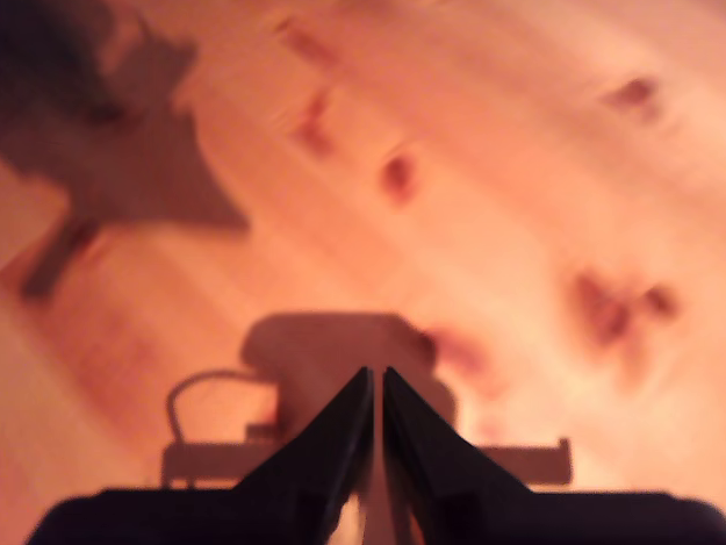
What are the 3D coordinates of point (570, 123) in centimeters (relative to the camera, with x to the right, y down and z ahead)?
(11.8, -8.5, 30.1)

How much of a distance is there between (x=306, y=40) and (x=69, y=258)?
196 mm

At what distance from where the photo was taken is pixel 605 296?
268 millimetres

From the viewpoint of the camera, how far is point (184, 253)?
0.301 metres

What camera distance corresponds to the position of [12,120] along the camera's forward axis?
13.53 inches

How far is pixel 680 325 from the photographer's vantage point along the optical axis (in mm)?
259

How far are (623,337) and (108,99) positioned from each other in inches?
13.13

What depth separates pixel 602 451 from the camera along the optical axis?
0.245 meters

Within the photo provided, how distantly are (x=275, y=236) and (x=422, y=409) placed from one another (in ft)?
0.686

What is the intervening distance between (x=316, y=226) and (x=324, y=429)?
0.208 metres

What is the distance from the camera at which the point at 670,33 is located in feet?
1.030

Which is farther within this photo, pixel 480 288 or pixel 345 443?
pixel 480 288

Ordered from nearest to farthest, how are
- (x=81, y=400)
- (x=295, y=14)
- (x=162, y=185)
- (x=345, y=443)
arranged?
1. (x=345, y=443)
2. (x=81, y=400)
3. (x=162, y=185)
4. (x=295, y=14)

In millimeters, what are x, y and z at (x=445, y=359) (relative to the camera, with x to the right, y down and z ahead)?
(42, 44, 266)

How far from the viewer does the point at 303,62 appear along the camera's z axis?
33.5cm

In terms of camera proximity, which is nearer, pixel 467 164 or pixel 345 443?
pixel 345 443

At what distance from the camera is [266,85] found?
33.2 cm

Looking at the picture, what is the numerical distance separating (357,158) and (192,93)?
11.7 centimetres

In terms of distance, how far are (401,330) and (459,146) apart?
4.44 inches

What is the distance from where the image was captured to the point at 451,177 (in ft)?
0.979

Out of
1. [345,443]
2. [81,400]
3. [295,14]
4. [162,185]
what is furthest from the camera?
[295,14]

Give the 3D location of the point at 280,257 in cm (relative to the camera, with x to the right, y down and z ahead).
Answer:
(-4.6, -0.8, 29.4)

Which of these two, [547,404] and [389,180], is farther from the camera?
[389,180]
